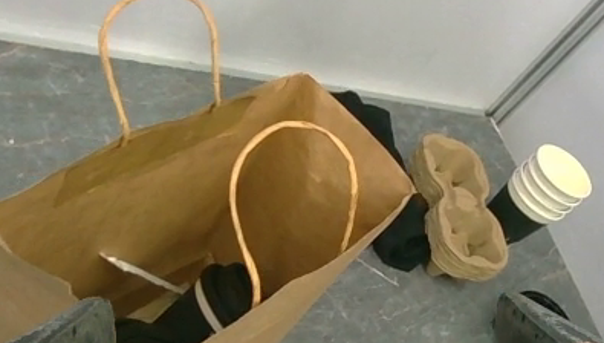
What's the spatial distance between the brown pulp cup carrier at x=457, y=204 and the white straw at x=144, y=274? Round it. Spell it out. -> Forty-seven centimetres.
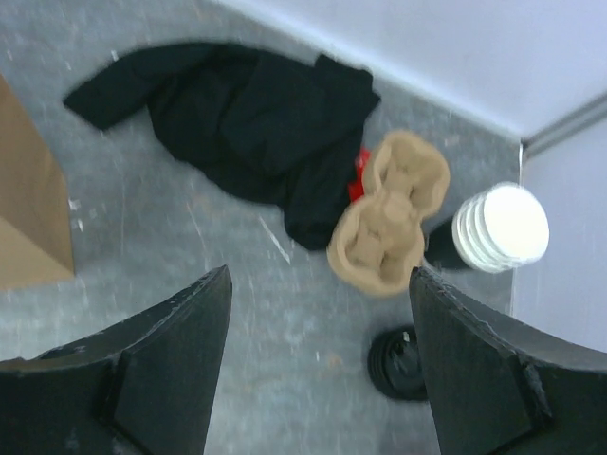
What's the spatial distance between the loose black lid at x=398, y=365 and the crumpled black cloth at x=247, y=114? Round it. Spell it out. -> Thirty-five centimetres.
